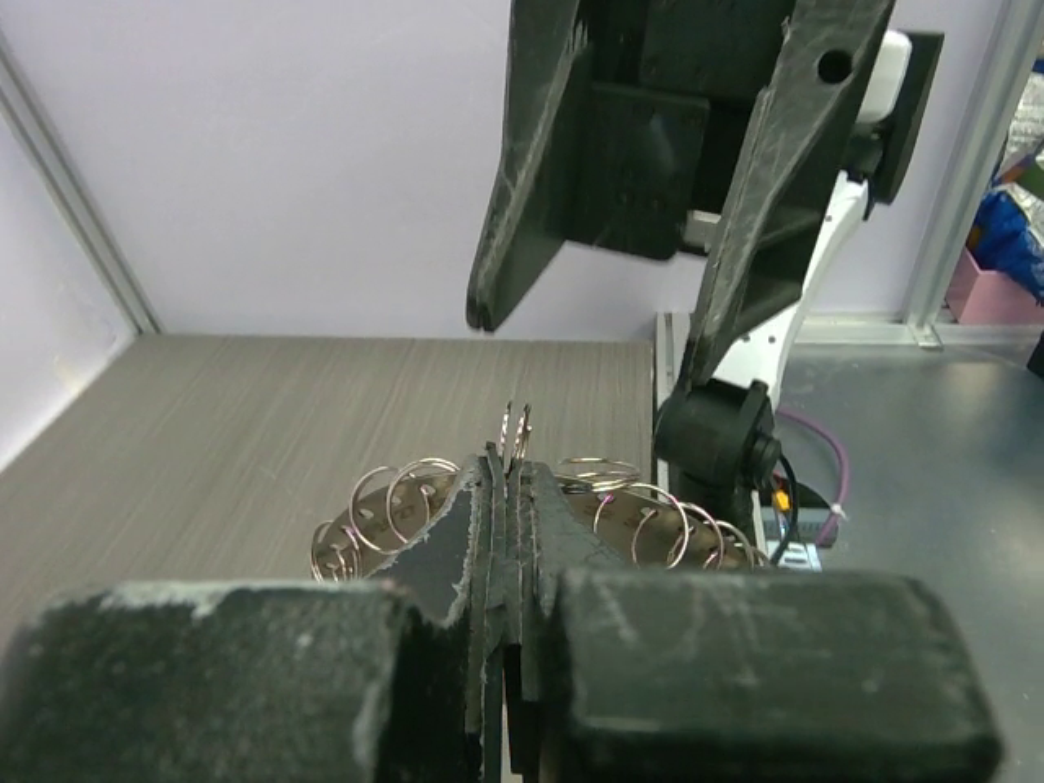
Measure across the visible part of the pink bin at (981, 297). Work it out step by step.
True size ≈ 5.5 cm
Edges: (980, 323), (1009, 278)
Apparent size = √((1009 - 980)² + (323 - 278)²) = 54 px
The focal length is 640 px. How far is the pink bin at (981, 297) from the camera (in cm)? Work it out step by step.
Depth = focal length × true size / apparent size = 640 × 5.5 / 54 = 65.2 cm
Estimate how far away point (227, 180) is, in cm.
75.2
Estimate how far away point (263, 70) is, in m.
0.664
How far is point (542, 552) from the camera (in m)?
0.087
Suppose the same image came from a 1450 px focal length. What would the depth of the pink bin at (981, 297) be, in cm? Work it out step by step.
Depth = focal length × true size / apparent size = 1450 × 5.5 / 54 = 147.7 cm
